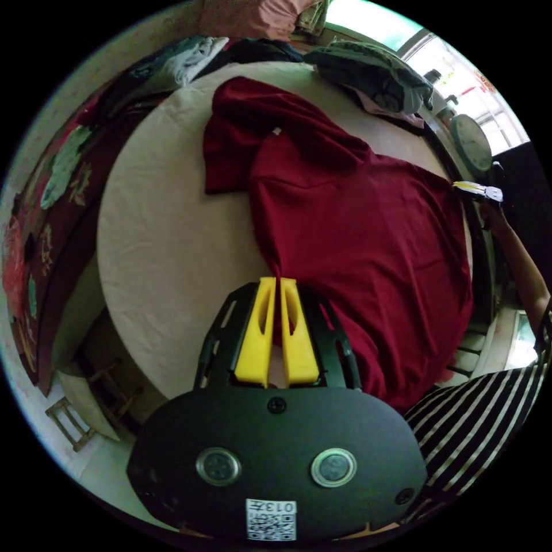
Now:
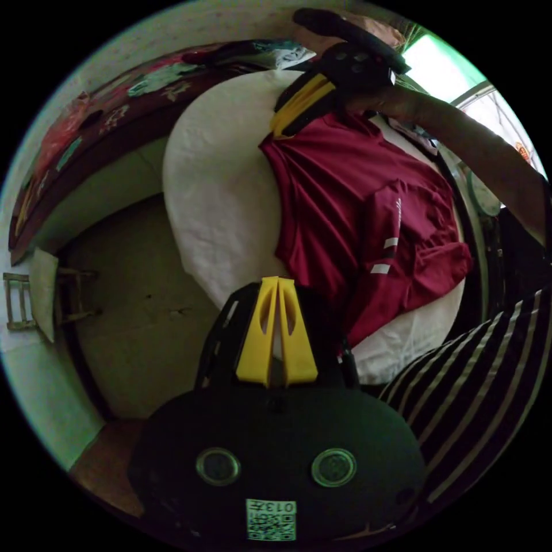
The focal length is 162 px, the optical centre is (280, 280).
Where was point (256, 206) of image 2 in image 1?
hidden
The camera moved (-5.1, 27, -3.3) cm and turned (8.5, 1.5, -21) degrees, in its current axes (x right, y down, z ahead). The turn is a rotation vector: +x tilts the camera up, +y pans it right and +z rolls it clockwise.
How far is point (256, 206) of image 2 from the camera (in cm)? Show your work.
Same point in image 1: hidden, so can't triangulate
Estimated depth ≈ 20.6 cm
